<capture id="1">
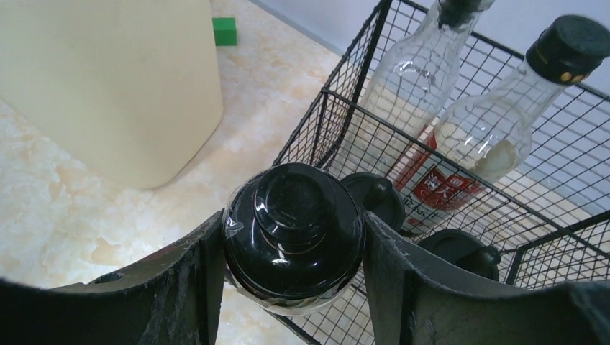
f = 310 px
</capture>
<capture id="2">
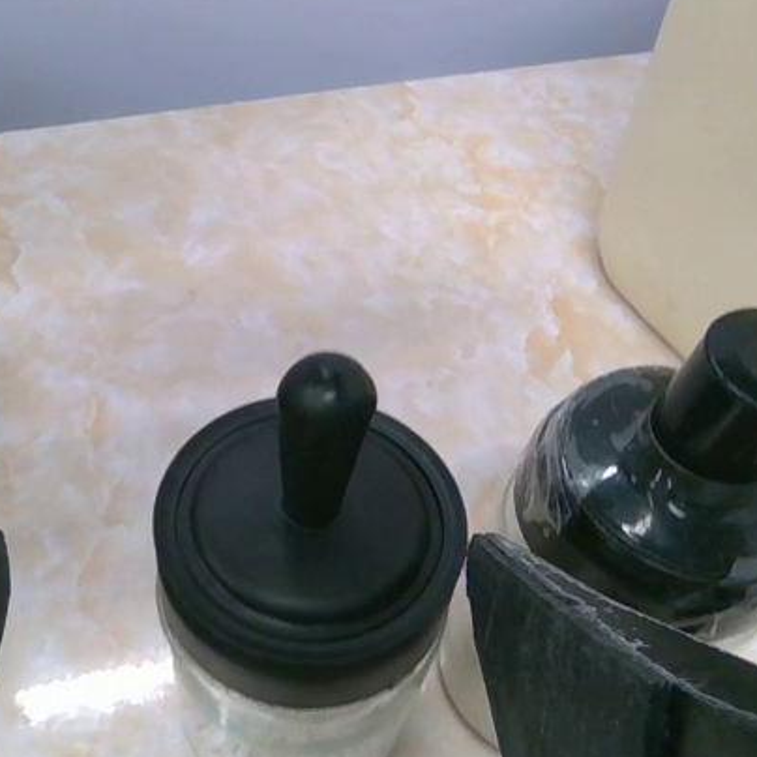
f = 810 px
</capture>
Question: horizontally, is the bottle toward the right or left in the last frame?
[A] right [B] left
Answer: A

